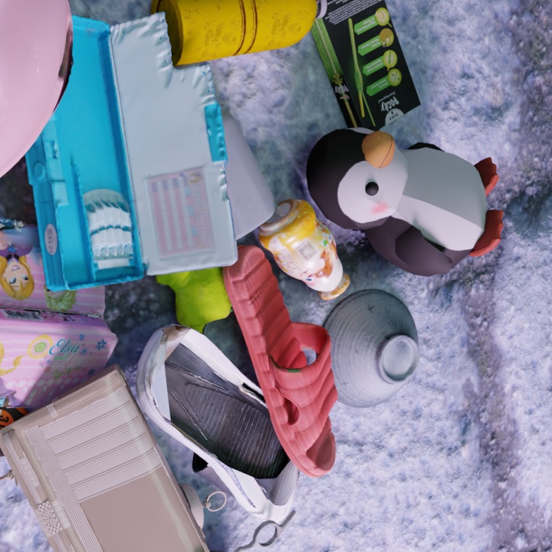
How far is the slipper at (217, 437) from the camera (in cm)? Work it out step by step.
Edges: (143, 349), (293, 500)
True size parallel to the image plane: about 20.6 cm
Size in pixels = sqrt((293 - 143)^2 + (500 - 349)^2) = 213 px
Focal length: about 700 px
Distance = focal length * true size / size in pixels = 700 * 20.6 / 213 = 67.7 cm
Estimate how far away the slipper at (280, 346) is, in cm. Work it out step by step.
Edges: (250, 245), (327, 473)
True size parallel to the image plane: about 24.0 cm
Size in pixels = sqrt((327 - 250)^2 + (473 - 245)^2) = 241 px
Distance = focal length * true size / size in pixels = 700 * 24.0 / 241 = 69.7 cm
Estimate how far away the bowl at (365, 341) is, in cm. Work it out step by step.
Edges: (372, 288), (372, 406)
True size parallel to the image plane: about 12.9 cm
Size in pixels = 406 - 288 = 118 px
Distance = focal length * true size / size in pixels = 700 * 12.9 / 118 = 76.5 cm
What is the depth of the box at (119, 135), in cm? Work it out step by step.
Edges: (131, 21), (131, 281)
True size parallel to the image plane: about 22.3 cm
Size in pixels = 281 - 21 = 260 px
Distance = focal length * true size / size in pixels = 700 * 22.3 / 260 = 60.0 cm
